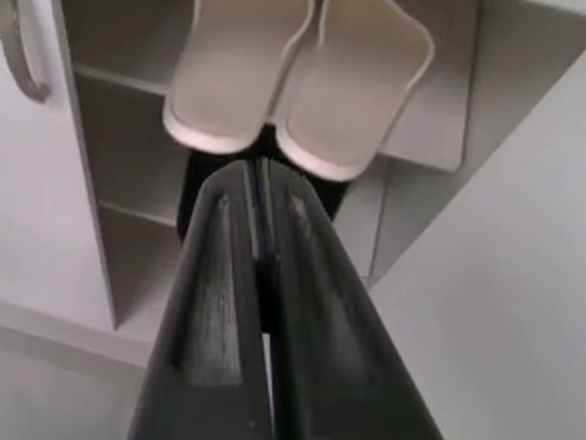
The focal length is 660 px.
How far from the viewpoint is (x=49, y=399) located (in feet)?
3.216

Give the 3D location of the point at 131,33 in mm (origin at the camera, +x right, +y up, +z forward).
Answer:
(-130, 149, 508)

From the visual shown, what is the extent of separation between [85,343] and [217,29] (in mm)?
672

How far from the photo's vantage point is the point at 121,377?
3.317 ft

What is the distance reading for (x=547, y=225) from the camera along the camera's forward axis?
37.9 cm

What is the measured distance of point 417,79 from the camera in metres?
0.491

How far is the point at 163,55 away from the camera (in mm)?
502

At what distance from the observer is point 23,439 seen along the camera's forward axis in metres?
0.955

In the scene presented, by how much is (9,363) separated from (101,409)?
6.45 inches

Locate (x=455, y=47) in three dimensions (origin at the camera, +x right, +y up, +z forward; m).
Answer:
(0.121, 0.133, 0.518)

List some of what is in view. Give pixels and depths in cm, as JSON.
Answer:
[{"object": "cream slippers", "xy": [349, 77], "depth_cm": 49.3}]

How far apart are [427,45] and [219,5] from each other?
0.160m

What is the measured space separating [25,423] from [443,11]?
2.738 ft

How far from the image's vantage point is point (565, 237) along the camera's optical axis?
0.366 metres

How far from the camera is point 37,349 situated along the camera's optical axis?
1001 mm
